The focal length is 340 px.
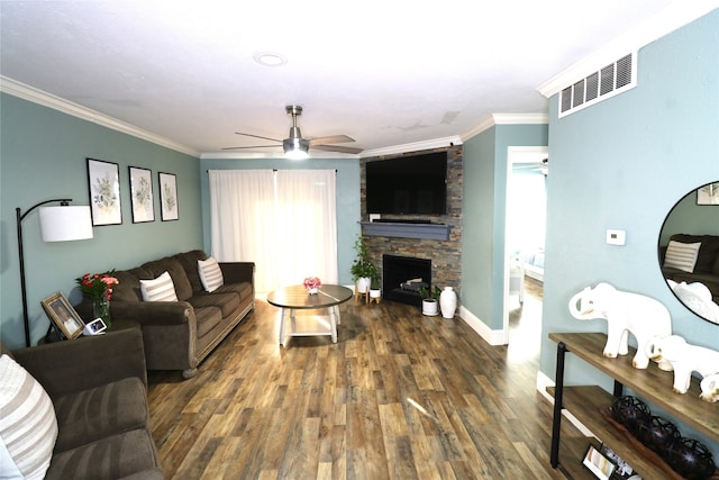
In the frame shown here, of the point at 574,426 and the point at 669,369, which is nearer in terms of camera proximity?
the point at 669,369

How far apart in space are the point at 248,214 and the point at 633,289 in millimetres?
5180

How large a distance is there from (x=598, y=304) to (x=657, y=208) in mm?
583

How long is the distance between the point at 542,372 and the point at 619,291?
1.25 metres

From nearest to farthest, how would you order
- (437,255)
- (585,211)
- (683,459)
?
(683,459) → (585,211) → (437,255)

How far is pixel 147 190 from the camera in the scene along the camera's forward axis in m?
4.25

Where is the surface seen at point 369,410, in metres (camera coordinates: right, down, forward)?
(0.07, 1.30, 2.58)

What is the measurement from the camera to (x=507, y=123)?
3494 millimetres

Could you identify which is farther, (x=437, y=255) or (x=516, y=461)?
(x=437, y=255)

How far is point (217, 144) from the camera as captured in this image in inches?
191

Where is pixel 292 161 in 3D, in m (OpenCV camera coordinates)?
(-1.14, -1.34, 5.77)

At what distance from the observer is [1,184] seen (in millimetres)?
2455

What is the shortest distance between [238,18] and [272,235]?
4.32 m

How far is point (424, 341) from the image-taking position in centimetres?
389

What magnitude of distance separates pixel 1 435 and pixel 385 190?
472cm

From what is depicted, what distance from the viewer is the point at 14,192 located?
2541 millimetres

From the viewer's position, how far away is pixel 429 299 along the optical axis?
482cm

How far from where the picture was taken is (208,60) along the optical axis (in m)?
2.14

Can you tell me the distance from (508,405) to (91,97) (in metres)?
4.22

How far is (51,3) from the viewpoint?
156cm

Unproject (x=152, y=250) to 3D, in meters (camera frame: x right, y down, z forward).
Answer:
(-2.67, 0.13, 4.34)

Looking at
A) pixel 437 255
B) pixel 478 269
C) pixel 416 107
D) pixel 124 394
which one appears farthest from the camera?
pixel 437 255

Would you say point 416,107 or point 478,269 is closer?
point 416,107
